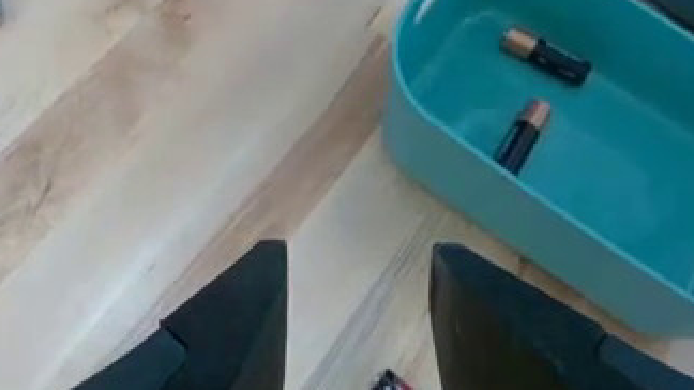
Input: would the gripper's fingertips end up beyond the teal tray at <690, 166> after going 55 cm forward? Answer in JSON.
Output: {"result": true}
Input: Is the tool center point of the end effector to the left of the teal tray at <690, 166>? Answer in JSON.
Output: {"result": true}
